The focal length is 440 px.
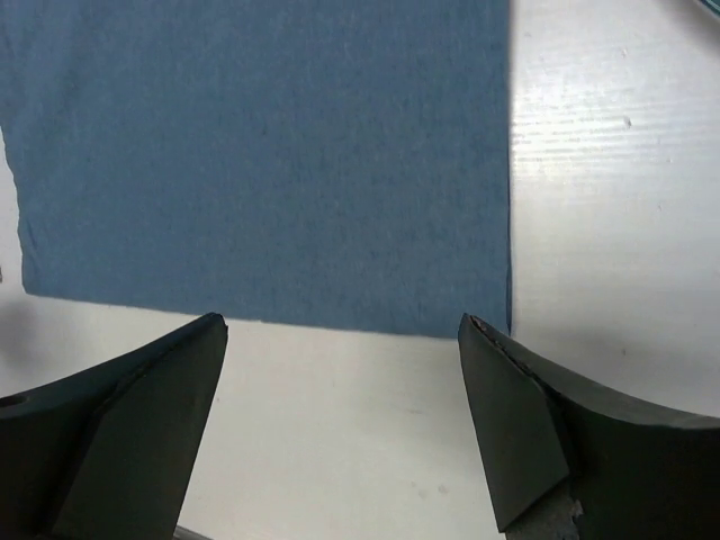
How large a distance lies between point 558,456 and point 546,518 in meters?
0.01

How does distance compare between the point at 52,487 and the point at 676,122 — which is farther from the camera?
the point at 676,122

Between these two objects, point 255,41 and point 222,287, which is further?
point 222,287

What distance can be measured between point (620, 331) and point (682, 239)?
0.05 metres

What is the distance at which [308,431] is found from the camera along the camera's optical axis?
32.2 centimetres

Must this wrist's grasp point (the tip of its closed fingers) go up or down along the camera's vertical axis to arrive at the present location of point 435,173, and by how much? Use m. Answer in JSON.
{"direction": "up", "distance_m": 0.076}

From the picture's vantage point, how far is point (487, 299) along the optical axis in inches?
9.85

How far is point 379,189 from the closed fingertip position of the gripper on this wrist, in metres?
0.14

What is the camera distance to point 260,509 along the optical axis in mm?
356

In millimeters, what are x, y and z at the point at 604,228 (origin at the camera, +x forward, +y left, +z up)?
(221, -123, 24)

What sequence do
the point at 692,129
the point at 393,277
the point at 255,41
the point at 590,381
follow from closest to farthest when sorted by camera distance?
the point at 590,381 < the point at 692,129 < the point at 393,277 < the point at 255,41

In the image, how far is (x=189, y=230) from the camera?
343 mm

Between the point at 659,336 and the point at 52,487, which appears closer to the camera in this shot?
the point at 52,487

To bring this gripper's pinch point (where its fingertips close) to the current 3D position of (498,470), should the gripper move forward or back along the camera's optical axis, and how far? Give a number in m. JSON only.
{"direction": "back", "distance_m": 0.039}

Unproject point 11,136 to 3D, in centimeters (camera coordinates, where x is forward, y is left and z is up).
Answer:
(43.2, 34.6, 13.9)

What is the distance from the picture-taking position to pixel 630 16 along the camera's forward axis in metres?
0.20

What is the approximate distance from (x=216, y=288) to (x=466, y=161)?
0.21m

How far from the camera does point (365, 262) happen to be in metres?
0.28

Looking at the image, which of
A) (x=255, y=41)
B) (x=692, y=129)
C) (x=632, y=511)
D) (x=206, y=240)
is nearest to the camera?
(x=632, y=511)

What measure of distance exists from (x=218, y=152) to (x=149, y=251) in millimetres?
112

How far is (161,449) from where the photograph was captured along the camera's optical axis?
0.335 feet

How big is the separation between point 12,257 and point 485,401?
1.752ft

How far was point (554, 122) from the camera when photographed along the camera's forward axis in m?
0.23

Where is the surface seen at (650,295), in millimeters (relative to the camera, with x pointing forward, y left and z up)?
(216, -144, -9)

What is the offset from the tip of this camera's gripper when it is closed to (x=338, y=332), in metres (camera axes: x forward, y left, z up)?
(0.149, 0.009, -0.021)

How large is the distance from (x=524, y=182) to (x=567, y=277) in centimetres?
5.5

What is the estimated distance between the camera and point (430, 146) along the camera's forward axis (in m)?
0.25
